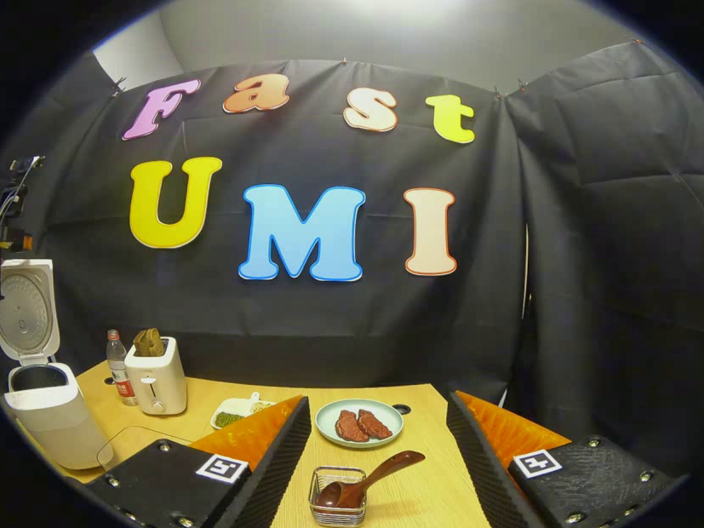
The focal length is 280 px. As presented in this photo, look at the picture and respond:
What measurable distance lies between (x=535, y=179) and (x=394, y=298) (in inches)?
28.07

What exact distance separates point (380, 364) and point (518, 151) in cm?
103.2

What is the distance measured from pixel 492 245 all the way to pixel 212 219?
2.829 feet

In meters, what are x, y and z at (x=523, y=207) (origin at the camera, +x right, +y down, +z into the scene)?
(0.612, -0.245, 0.831)

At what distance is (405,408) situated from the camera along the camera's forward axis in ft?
1.929

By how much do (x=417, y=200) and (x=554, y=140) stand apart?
59.8cm

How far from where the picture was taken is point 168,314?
0.674 meters

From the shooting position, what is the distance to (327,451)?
0.414 m

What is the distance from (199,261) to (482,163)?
0.984 meters

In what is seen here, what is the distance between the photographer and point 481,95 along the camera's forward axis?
0.884 m

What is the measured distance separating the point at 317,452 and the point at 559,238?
3.062 ft

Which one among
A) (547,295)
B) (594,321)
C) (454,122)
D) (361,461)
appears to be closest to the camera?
(361,461)

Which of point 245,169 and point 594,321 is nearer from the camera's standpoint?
point 594,321

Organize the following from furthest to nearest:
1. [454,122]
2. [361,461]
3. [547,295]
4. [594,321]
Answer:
[454,122] → [547,295] → [594,321] → [361,461]

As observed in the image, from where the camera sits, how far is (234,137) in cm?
72.8

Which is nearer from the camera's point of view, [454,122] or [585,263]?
[585,263]

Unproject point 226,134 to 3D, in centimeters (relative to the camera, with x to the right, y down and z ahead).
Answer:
(-41.4, -47.6, 72.5)

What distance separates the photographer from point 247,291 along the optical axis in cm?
71.5

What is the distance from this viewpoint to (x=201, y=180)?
70.2 cm

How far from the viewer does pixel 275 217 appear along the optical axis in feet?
2.422

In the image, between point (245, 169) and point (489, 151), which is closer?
point (245, 169)

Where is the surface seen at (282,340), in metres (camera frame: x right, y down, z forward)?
(-0.196, 0.235, 0.716)

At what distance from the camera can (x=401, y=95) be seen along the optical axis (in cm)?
82.4
